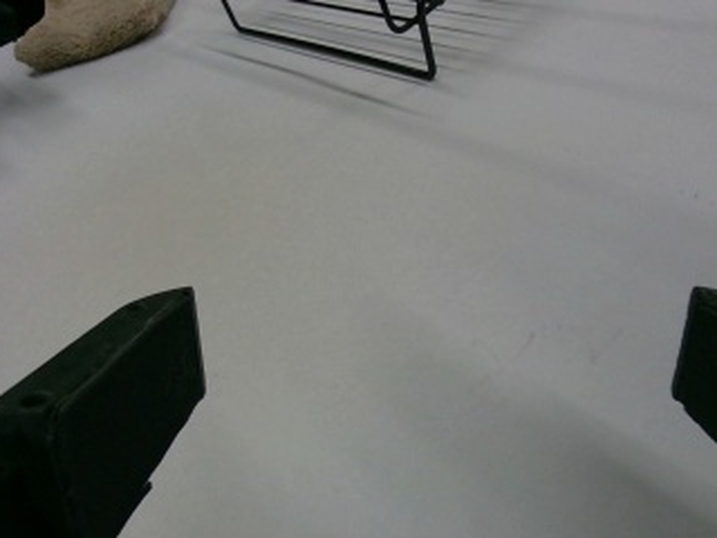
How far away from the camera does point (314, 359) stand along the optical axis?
0.166 metres

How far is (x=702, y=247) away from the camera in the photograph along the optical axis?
0.150 metres

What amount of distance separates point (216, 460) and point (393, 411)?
0.188 feet

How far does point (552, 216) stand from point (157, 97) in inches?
11.07

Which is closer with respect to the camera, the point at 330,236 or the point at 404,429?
the point at 404,429

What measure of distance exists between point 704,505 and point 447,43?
25.4 centimetres

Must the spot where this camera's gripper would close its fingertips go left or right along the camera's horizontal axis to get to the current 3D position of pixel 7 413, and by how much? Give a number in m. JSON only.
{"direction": "left", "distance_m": 0.057}

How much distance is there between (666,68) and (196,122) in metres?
0.254

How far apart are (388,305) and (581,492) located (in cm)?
8.2

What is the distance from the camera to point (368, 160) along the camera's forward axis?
229mm

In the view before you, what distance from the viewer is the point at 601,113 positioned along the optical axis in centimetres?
20.4

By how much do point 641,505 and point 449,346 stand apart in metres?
0.066

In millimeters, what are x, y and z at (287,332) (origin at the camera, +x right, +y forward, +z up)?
(-25, 177, -23)

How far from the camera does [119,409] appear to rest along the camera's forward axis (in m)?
0.069

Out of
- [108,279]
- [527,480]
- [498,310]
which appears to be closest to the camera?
[527,480]

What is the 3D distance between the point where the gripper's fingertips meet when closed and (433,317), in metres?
0.053

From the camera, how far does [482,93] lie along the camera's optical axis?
238 mm

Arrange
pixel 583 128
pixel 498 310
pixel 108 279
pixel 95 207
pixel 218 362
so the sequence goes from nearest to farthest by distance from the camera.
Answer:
pixel 498 310 < pixel 218 362 < pixel 583 128 < pixel 108 279 < pixel 95 207

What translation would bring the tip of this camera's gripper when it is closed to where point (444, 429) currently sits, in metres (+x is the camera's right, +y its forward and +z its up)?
(0.008, 0.026, -0.038)

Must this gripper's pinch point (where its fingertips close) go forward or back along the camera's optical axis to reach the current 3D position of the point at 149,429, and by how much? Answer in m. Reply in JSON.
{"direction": "back", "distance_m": 0.036}

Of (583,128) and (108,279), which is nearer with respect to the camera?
(583,128)

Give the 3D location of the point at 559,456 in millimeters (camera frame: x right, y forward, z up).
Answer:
(53, 124, -49)

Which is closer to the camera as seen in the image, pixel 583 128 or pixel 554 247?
pixel 554 247

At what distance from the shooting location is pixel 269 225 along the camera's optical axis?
0.219m

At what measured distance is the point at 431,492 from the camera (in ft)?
0.420

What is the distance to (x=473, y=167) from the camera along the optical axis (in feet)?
0.674

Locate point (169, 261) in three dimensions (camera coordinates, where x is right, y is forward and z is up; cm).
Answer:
(-8.4, 22.2, 0.3)
